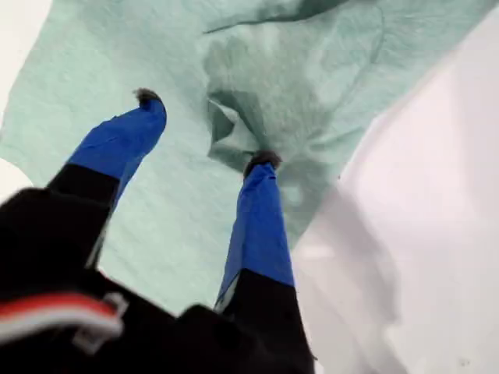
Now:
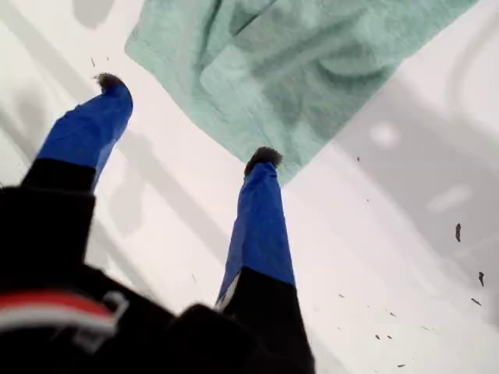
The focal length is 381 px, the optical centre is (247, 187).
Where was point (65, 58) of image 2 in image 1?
out of view
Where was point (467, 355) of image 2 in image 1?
out of view
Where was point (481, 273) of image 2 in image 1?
hidden
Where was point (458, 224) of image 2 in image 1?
hidden
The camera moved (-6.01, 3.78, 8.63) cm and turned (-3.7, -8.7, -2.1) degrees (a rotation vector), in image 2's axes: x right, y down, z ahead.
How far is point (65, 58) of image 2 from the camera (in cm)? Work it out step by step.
Same point in image 1: out of view, so can't triangulate
Depth by eye ≈ 33.9 cm
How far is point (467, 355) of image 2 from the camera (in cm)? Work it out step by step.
Same point in image 1: out of view, so can't triangulate
Depth by eye ≈ 24.0 cm
